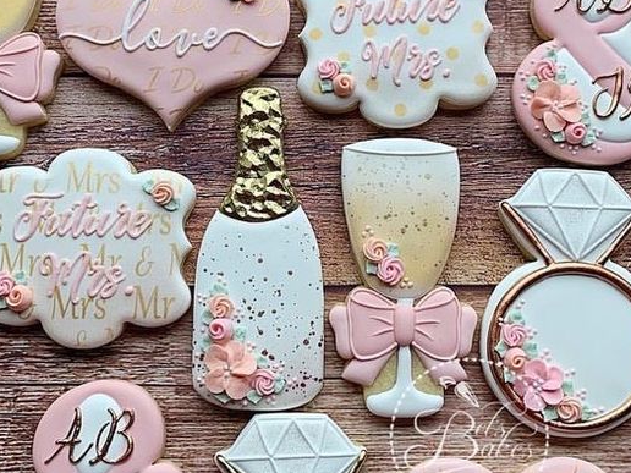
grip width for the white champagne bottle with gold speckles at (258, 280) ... 0.044 meters.
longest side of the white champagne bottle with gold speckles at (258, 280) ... 0.114 meters.
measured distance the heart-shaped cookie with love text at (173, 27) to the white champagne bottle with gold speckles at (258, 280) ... 0.098 meters.
